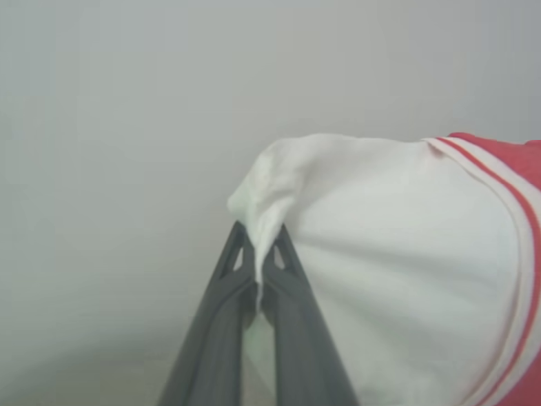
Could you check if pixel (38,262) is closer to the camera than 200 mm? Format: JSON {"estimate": false}
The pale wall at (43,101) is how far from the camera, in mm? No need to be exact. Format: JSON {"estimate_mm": 397}
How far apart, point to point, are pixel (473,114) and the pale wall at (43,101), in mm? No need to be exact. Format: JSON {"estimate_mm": 572}
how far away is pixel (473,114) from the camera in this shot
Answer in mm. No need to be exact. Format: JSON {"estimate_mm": 478}
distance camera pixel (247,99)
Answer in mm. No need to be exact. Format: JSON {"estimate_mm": 427}
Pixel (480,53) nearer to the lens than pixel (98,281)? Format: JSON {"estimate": true}
